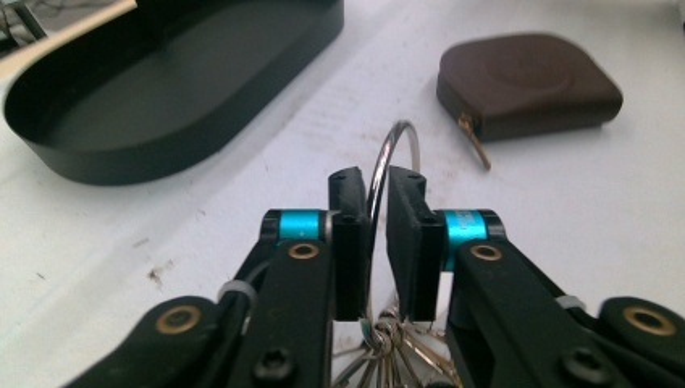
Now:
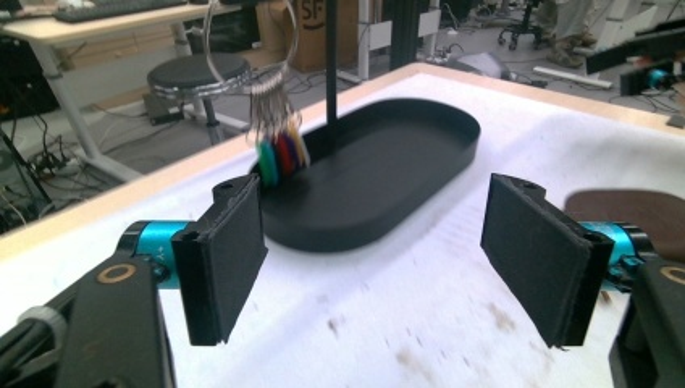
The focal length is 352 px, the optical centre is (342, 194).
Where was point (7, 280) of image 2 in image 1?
out of view
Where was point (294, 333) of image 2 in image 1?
[100, 298]
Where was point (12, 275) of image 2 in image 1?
out of view
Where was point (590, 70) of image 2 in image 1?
out of view
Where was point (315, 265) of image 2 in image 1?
[133, 199]
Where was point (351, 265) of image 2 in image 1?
[182, 189]
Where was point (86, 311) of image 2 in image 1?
on the gripper
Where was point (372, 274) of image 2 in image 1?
[211, 194]
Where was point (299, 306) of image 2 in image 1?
[108, 259]
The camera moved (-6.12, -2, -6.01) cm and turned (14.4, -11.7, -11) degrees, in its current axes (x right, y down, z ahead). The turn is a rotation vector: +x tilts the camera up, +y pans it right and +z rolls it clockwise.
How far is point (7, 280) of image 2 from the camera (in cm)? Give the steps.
Same point in image 1: out of view, so can't triangulate
Estimated depth ≈ 27.5 cm
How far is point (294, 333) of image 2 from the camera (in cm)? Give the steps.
Same point in image 1: (100, 298)
Lens distortion: small
With the camera's turn undone = (100, 298) rotated by (-14.4, 11.7, 11) degrees = (156, 342)
Parallax in x = 156 - 294 = -138 px
Pixels from centre = 156 - 342 = -186 px
Depth = (focal length * move right - pixels from centre * move ahead) / parallax = (352 * (-6.12) - (-186) * (-6.01)) / (-138) = (-2154.24 - 1117.86) / (-138) = -3272.1 / (-138) = 23.7 cm
